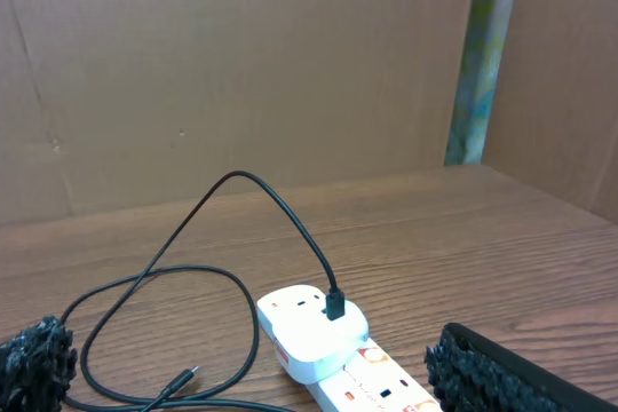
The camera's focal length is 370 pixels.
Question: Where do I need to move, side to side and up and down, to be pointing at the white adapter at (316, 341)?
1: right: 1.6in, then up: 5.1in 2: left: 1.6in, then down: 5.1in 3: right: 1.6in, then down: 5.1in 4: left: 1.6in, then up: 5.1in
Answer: 3: right: 1.6in, then down: 5.1in

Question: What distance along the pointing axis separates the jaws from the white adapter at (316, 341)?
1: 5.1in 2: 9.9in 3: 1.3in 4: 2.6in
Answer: 1: 5.1in

